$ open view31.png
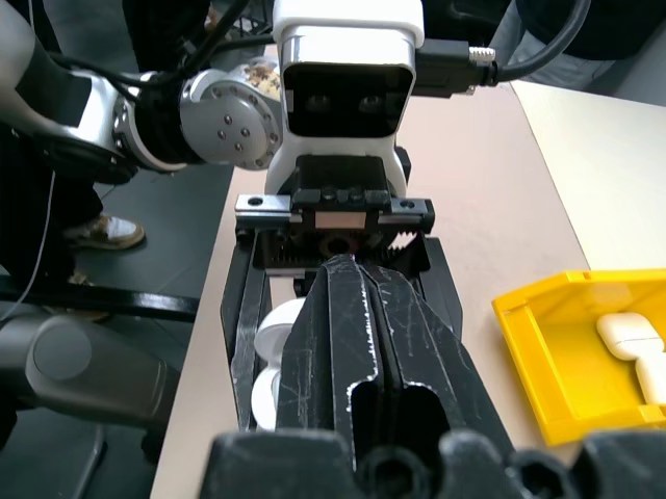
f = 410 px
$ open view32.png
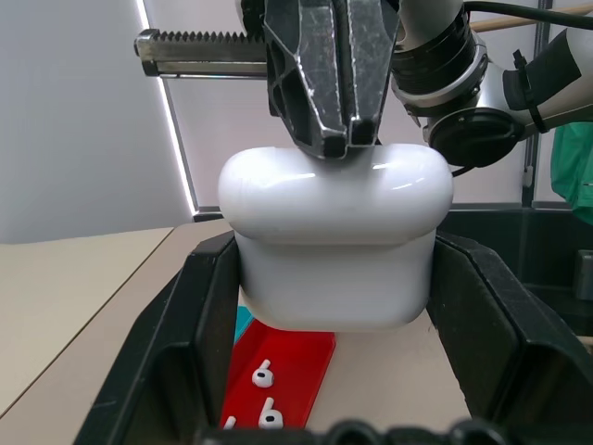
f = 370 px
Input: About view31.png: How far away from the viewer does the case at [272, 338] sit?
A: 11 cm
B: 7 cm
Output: A
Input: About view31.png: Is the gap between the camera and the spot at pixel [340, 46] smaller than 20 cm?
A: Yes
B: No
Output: A
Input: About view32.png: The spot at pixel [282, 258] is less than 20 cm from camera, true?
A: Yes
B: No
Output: A
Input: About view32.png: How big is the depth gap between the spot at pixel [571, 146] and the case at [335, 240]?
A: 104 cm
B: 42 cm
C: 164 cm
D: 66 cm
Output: D
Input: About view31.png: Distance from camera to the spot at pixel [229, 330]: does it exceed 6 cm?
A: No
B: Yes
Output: B
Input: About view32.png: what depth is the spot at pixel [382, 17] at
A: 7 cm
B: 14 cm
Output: A
